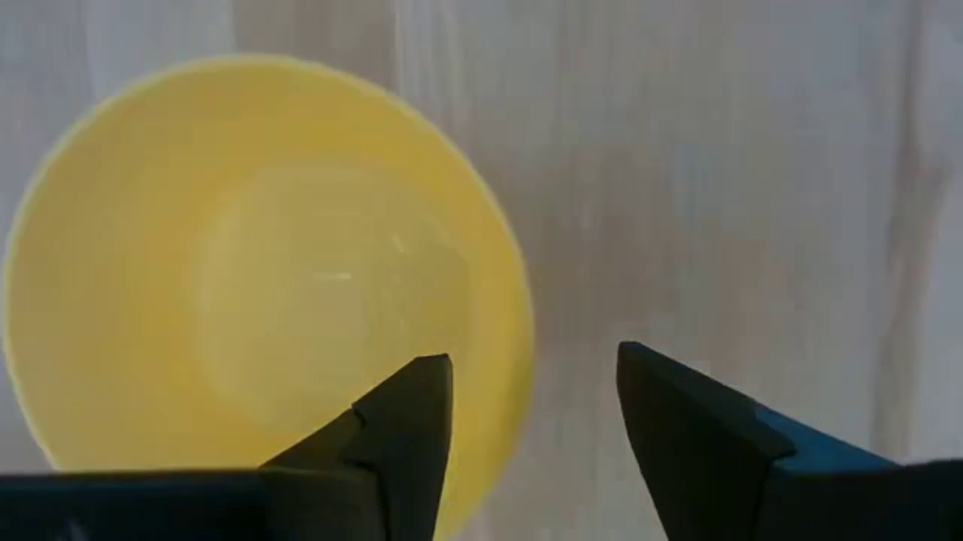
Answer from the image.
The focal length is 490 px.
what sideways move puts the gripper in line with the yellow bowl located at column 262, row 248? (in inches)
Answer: 3.1 in to the left, more or less.
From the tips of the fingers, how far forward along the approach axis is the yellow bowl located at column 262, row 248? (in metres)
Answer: 0.046 m from the fingertips.
